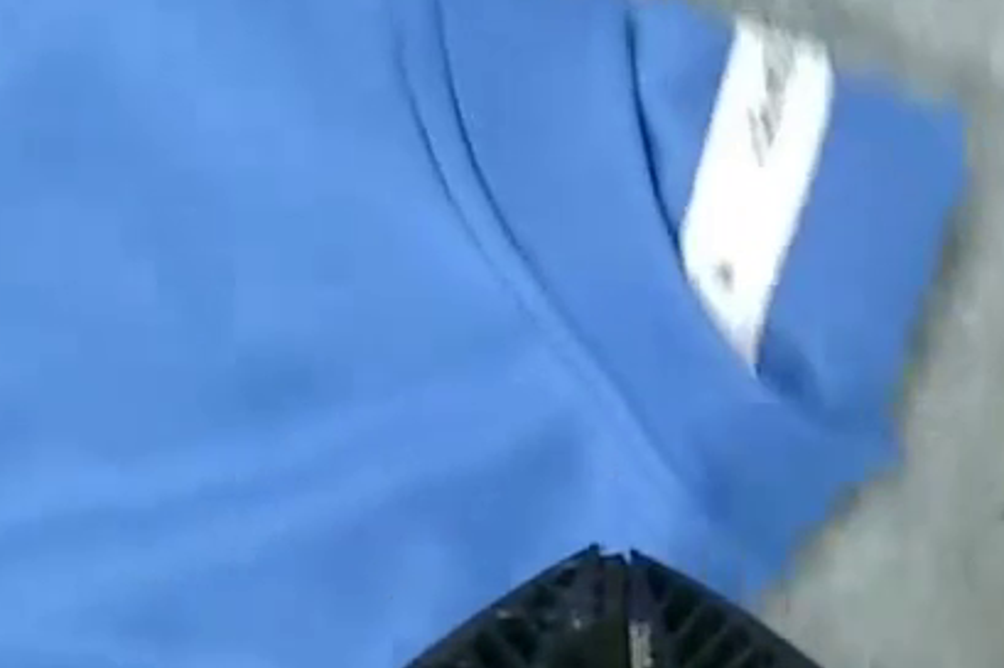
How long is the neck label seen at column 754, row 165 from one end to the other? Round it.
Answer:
3 cm.
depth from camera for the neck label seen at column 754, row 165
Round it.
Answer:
14 cm.
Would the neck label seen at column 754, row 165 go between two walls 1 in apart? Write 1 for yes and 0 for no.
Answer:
1
